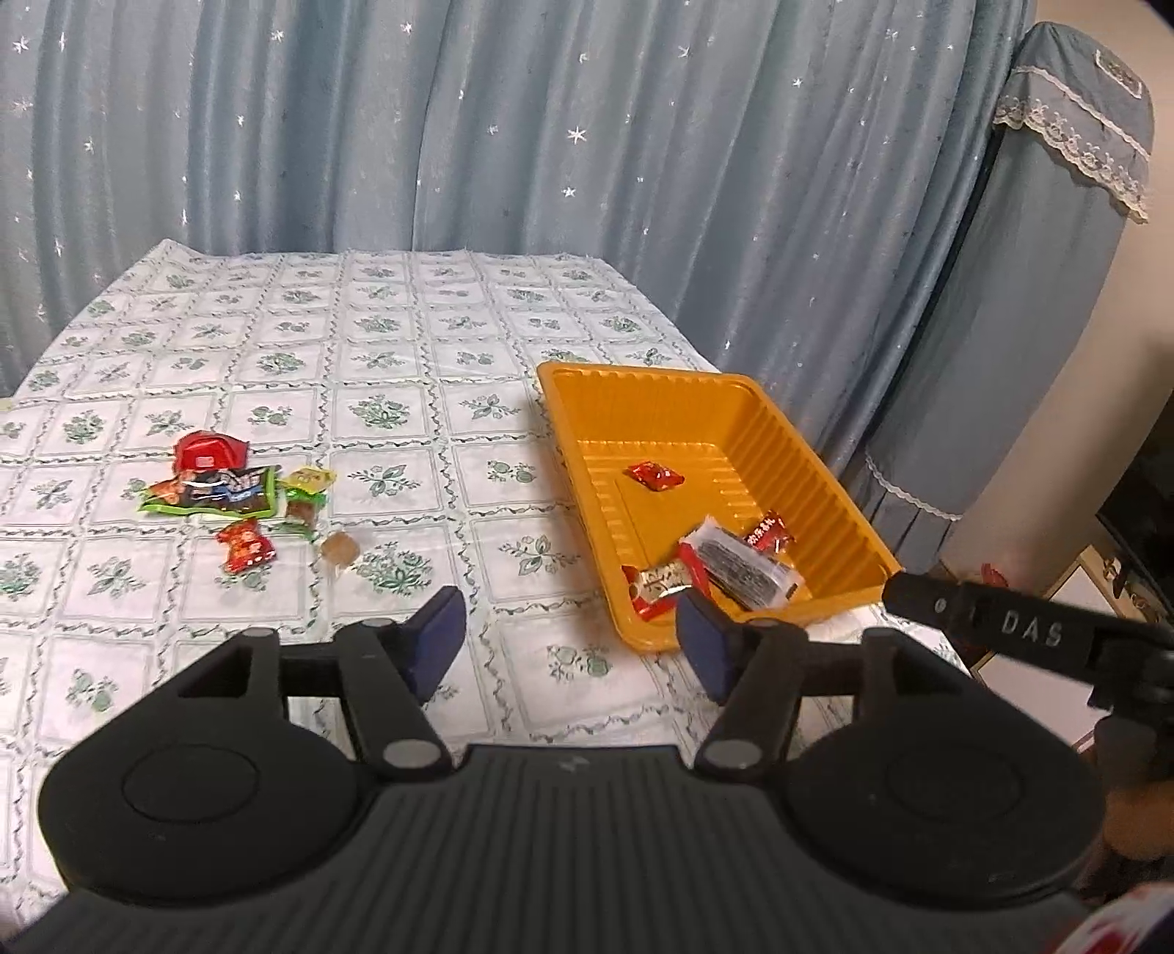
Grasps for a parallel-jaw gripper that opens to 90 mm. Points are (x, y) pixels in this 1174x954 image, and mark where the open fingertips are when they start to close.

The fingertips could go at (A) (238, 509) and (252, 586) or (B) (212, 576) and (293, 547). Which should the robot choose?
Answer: B

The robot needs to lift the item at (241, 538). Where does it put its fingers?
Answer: [[218, 558], [275, 535]]

